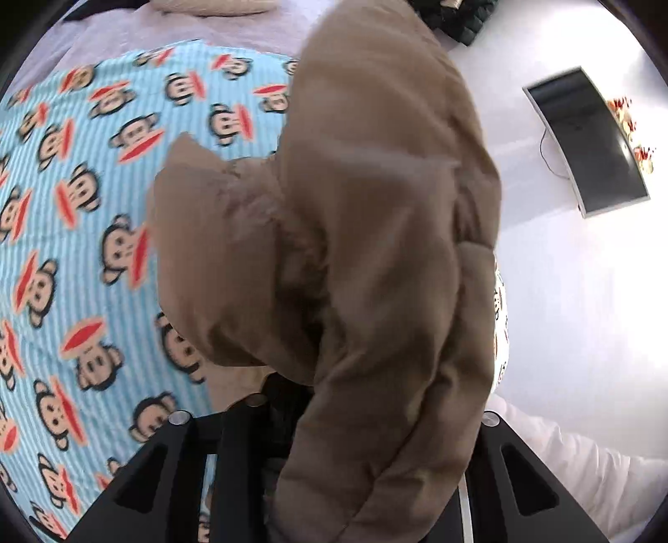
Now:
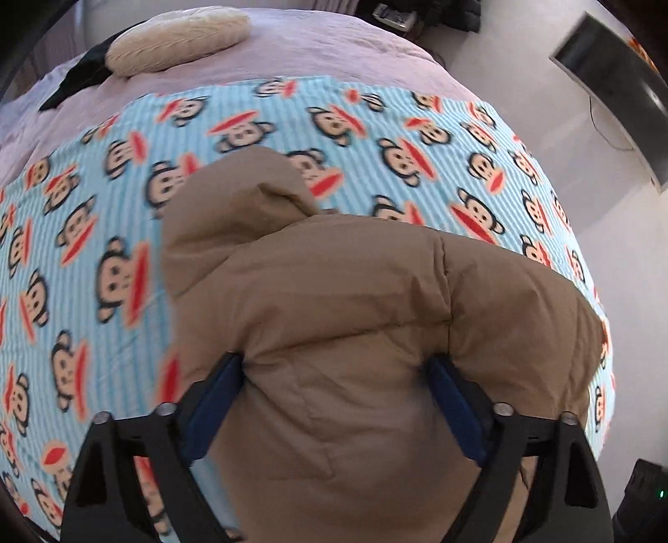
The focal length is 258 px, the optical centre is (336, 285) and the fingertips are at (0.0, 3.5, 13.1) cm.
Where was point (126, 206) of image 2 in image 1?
[193, 130]
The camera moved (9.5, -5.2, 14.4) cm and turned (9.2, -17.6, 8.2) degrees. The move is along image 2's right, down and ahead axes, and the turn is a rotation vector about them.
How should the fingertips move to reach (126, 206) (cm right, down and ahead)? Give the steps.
Match in image 1: (193, 130)
Lens distortion: too large to triangulate
Depth ≈ 19.5 cm
Right of the camera ≈ -22.1 cm
Down from the camera ≈ -8.3 cm
Offset = (right, down, depth) - fingertips = (-22.1, -8.3, 19.5) - (0.0, 3.5, 13.1) = (-22.1, -11.8, 6.4) cm
Would the fingertips close on that exact spot? no
